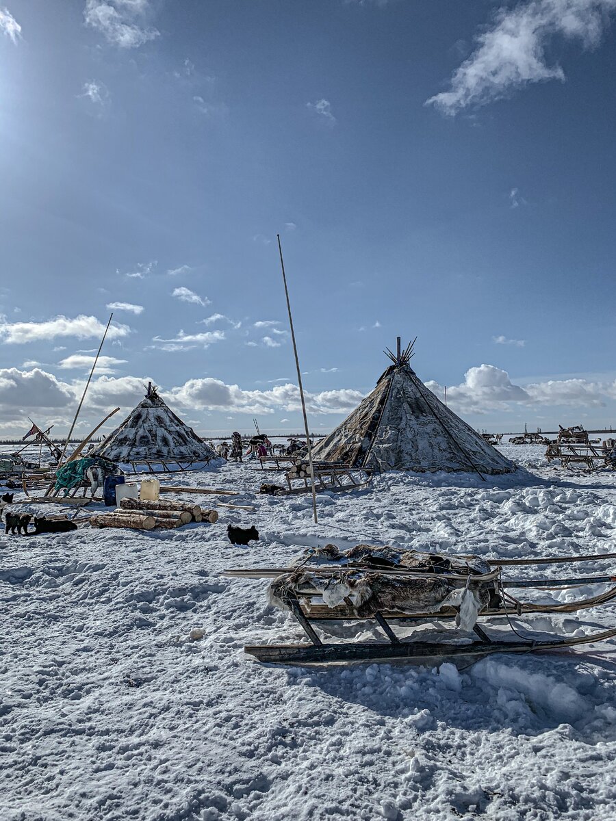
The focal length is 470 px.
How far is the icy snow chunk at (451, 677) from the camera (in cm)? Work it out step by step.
Edges: (444, 662), (457, 692)
Physical size ≈ 25.6 cm
Apparent size = √((457 - 444)² + (692 - 662)²) = 33 px
Distance from the camera = focal length × physical size / apparent size = 470 × 25.6 / 33 = 364.6 cm
